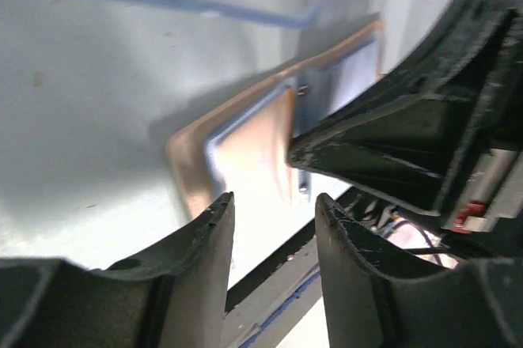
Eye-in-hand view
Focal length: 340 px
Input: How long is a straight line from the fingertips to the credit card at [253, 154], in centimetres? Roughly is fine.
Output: ~3 cm.
